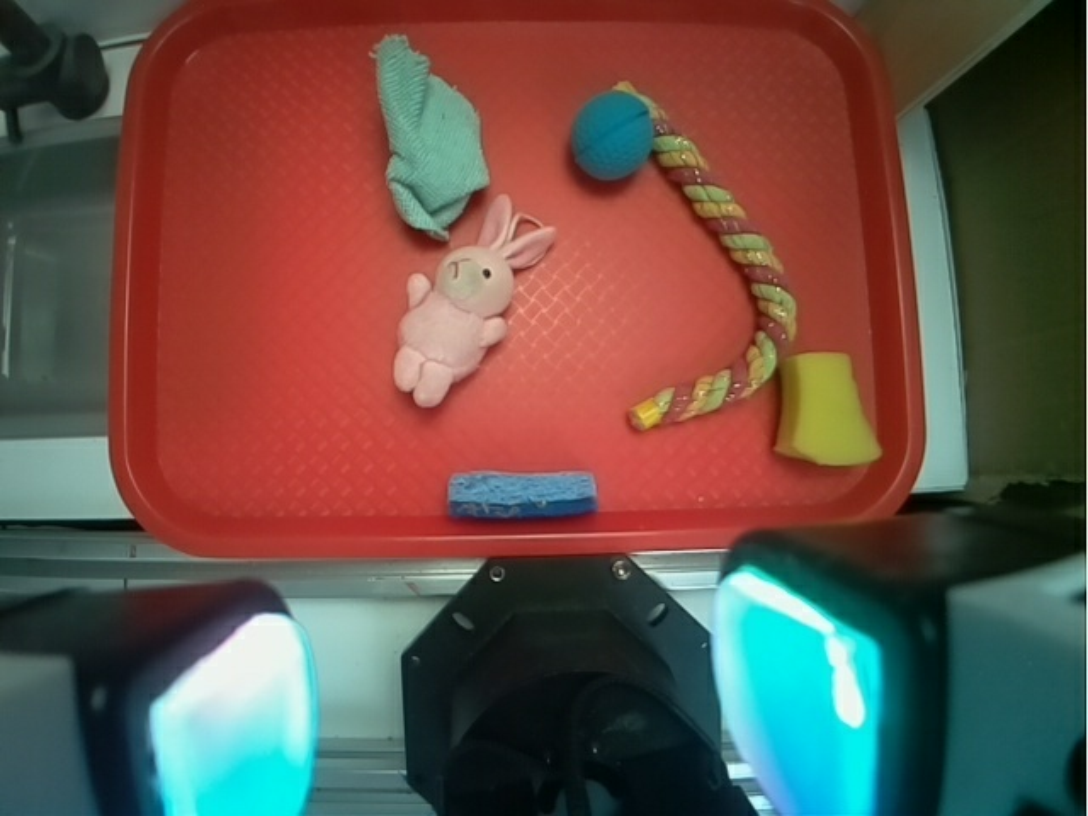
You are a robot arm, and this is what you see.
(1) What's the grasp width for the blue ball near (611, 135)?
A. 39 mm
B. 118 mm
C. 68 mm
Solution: A
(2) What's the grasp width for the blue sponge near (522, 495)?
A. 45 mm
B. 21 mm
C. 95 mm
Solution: B
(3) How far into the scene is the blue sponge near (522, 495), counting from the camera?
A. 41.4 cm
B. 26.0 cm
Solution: B
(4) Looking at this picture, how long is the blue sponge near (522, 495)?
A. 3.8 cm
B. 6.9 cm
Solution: B
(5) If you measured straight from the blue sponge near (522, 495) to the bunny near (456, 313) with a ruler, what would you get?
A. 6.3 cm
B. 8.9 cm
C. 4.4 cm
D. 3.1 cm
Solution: B
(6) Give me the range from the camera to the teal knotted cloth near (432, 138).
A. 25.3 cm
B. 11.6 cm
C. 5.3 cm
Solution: A
